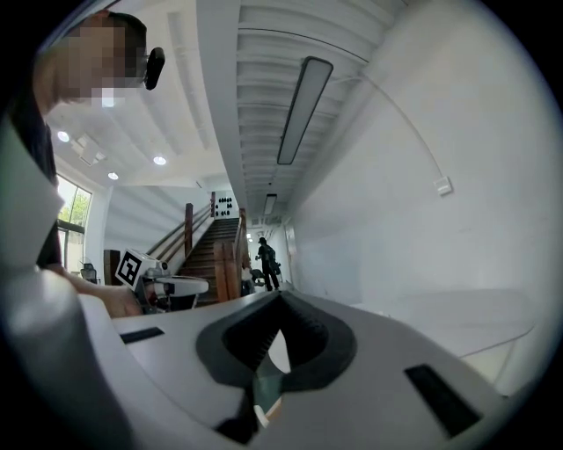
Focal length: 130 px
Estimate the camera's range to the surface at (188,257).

2.58 metres

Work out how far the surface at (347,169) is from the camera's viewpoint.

1.29 metres

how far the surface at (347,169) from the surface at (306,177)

1.09 metres

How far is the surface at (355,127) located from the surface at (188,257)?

3.67 metres

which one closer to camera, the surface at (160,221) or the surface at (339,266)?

the surface at (339,266)

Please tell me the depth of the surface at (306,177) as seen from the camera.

2.31 metres

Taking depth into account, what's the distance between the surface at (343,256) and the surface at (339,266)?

0.17 metres

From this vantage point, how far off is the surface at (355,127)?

1.04 metres

